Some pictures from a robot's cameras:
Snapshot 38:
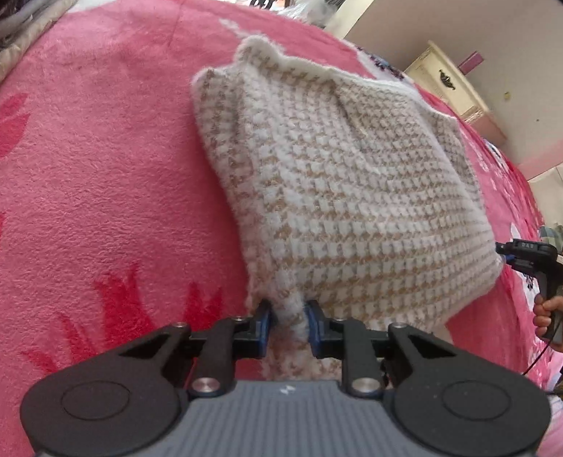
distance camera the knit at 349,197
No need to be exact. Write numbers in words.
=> seventeen centimetres
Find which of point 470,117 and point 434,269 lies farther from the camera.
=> point 470,117
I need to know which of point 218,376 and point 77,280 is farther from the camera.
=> point 77,280
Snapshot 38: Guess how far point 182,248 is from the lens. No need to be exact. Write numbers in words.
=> fifteen centimetres
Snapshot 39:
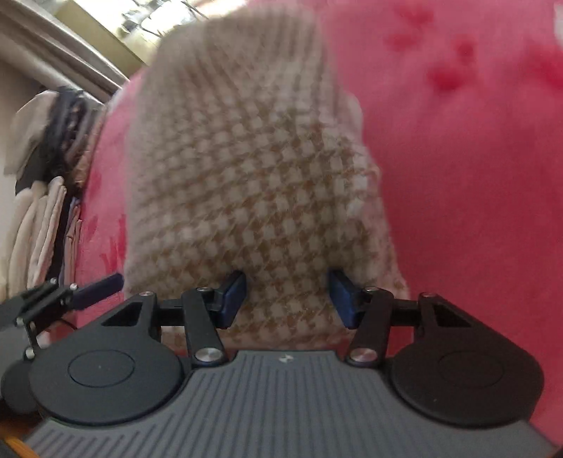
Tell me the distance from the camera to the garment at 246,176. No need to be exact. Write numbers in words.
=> twelve centimetres
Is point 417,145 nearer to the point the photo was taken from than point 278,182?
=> no
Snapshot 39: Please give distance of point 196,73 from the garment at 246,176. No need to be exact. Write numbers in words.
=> eight centimetres
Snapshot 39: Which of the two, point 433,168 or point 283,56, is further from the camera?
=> point 433,168
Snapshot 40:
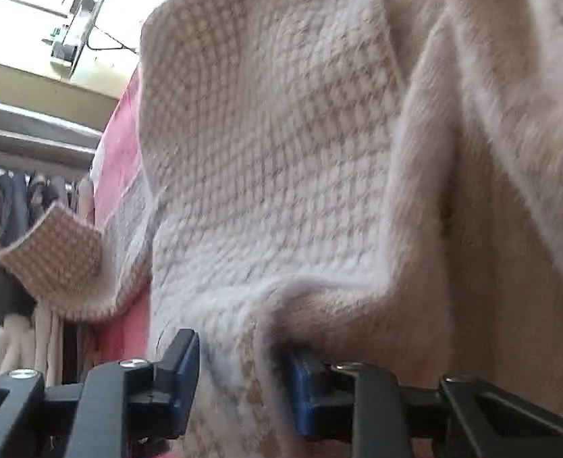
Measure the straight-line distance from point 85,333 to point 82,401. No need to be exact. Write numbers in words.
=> fifty-six centimetres
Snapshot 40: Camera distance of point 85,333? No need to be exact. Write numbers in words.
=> fifty-eight centimetres
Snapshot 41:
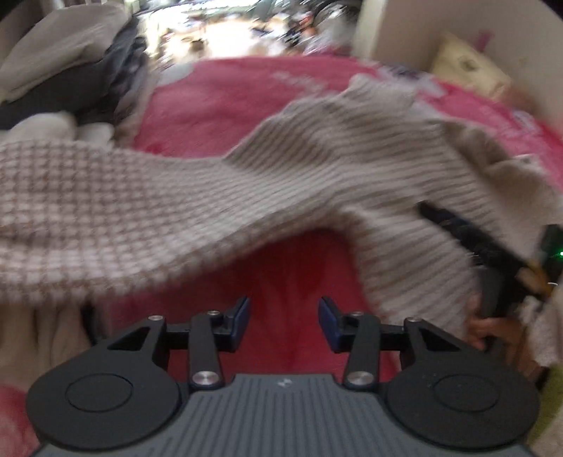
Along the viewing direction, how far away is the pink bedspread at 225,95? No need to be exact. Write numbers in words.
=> forty centimetres
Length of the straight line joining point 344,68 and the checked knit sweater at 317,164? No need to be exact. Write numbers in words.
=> forty centimetres
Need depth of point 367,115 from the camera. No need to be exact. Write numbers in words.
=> thirty-five centimetres
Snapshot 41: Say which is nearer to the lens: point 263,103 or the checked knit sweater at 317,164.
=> the checked knit sweater at 317,164
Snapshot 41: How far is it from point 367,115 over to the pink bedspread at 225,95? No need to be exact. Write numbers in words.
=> twenty-four centimetres
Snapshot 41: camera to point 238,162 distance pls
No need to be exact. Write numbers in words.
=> twenty-nine centimetres
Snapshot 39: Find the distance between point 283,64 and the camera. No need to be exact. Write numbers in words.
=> thirteen centimetres
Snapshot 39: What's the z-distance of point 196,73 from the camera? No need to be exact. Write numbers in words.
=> thirteen centimetres
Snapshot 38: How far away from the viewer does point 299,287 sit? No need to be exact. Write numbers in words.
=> thirteen centimetres
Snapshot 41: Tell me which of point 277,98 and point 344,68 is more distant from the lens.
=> point 344,68
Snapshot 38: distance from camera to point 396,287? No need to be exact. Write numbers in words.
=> seventeen centimetres
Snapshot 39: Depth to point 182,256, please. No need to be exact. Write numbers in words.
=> thirteen centimetres
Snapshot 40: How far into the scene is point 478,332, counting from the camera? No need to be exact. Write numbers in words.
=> fifteen centimetres
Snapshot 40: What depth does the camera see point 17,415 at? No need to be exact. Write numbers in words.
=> seven centimetres
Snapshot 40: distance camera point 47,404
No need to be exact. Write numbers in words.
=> eight centimetres
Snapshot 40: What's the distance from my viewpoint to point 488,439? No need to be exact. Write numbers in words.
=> seven centimetres
